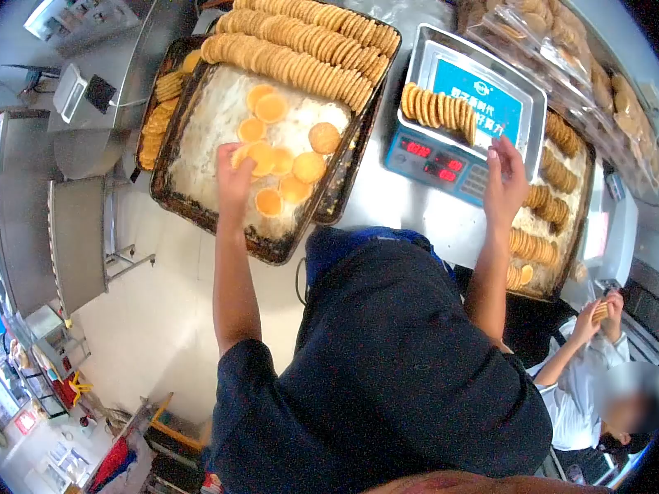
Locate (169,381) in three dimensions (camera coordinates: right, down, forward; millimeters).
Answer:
(-1716, 1489, 2077)

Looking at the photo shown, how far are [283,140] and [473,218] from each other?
0.545 metres

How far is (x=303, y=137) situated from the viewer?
505 millimetres

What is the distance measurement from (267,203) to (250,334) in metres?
0.279

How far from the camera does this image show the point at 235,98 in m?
0.485

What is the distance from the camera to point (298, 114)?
1.612ft

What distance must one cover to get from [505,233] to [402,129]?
0.301m

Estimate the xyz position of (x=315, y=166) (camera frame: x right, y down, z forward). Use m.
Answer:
(-0.028, -0.169, 0.515)

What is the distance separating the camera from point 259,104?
1.564ft

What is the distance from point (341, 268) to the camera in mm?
462

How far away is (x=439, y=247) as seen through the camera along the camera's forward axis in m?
0.657

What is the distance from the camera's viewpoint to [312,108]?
19.13 inches

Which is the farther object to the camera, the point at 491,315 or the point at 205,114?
the point at 205,114

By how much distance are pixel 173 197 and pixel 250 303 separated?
342 mm

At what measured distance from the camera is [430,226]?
64.1cm

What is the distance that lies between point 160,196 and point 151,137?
16.5 cm

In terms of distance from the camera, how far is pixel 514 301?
623 millimetres

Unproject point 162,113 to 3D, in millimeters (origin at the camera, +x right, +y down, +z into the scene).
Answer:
(-415, -338, 474)

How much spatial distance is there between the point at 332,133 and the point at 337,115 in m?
0.044

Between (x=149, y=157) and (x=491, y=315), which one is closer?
(x=491, y=315)
